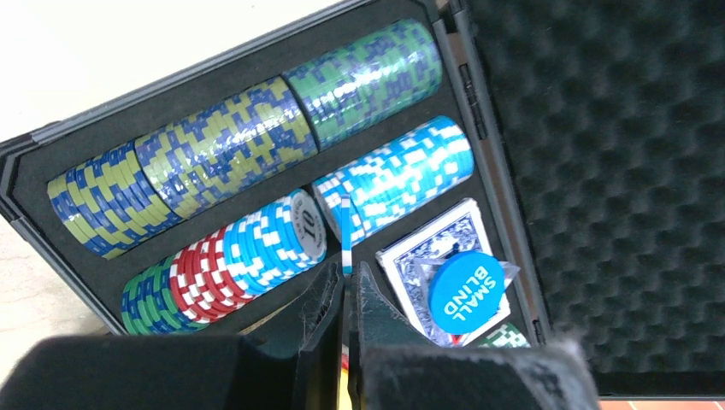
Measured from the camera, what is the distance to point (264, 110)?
152 mm

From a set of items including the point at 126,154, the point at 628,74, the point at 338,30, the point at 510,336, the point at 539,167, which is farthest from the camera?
the point at 510,336

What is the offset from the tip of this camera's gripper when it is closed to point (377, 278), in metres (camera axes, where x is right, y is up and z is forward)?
(0.013, -0.014, 0.059)

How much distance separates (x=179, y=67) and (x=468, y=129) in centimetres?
15.9

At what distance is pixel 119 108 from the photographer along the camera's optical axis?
0.476 feet

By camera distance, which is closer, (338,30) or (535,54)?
(338,30)

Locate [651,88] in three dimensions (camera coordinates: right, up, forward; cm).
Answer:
(15.0, 6.3, 19.2)

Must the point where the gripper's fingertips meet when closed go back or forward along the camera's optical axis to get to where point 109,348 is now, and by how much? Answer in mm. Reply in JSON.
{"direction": "back", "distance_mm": 116}

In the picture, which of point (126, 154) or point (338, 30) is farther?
point (338, 30)

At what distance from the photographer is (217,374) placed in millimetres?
31

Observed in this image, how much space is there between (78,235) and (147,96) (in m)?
0.060

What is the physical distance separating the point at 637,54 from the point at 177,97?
0.223 metres

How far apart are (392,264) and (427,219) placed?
33 millimetres

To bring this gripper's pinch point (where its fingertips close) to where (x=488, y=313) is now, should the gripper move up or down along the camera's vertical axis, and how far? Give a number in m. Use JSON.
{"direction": "down", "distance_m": 0.037}

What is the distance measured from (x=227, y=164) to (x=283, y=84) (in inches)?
1.62

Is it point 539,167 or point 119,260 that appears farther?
point 539,167

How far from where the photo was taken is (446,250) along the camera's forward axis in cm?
21.1

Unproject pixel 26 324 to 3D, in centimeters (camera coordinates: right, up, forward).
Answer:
(-18.6, -6.3, 19.9)

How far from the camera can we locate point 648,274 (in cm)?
24.7

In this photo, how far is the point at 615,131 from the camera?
20.7 centimetres

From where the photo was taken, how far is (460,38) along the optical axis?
18.7 cm

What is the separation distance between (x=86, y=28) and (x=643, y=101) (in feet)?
0.939

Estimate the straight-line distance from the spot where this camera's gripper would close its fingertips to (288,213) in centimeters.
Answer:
4.4

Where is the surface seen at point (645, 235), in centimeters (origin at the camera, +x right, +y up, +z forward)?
(17.8, -1.7, 23.3)

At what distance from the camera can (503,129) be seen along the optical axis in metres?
0.215

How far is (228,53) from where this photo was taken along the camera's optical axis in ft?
0.505

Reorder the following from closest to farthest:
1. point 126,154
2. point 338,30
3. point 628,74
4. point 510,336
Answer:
1. point 126,154
2. point 338,30
3. point 628,74
4. point 510,336
